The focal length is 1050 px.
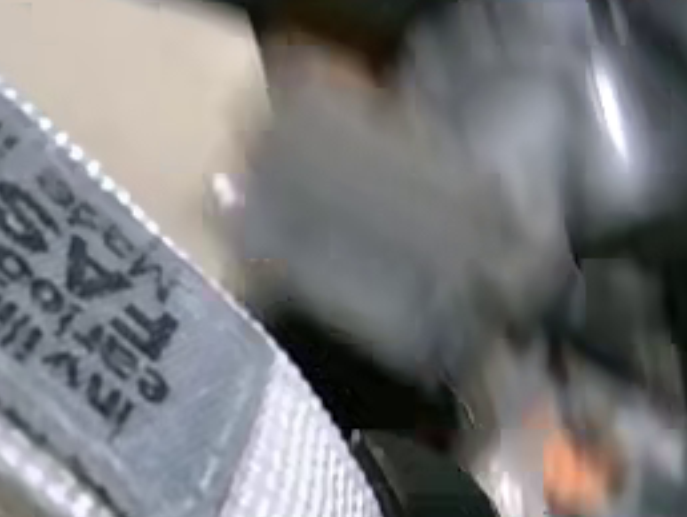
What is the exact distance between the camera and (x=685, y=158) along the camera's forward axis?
23.4 cm

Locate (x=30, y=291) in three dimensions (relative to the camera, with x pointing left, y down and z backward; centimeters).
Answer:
(1.7, 0.2, -5.5)

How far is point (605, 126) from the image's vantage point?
21.4cm

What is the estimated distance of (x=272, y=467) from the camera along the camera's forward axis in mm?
60

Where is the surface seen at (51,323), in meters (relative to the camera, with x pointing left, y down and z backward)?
(0.015, 0.003, -0.054)

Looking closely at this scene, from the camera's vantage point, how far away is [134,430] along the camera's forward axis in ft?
0.176

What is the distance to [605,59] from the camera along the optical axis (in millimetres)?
222

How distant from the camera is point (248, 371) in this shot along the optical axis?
6.3cm

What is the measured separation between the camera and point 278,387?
0.214ft

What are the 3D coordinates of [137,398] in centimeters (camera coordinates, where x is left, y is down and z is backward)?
(1.1, 0.7, -5.5)

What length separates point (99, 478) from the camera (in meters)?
0.051

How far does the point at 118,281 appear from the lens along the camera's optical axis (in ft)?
0.195
